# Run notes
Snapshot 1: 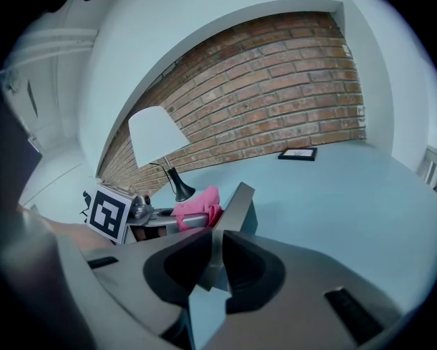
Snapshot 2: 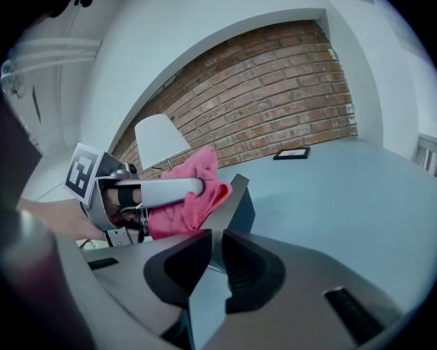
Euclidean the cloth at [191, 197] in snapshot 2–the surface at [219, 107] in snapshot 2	56.1 centimeters
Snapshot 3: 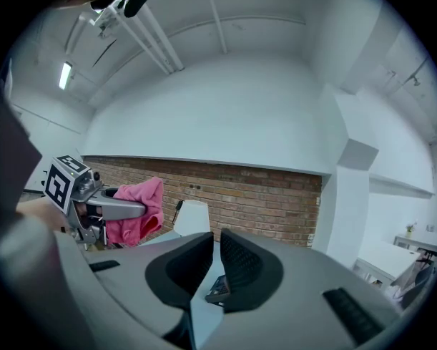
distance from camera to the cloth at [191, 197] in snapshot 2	12.7 centimeters
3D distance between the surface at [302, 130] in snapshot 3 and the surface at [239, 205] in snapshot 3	75.4 centimeters
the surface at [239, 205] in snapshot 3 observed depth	82.0 centimeters
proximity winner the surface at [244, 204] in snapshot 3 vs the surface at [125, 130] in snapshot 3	the surface at [244, 204] in snapshot 3
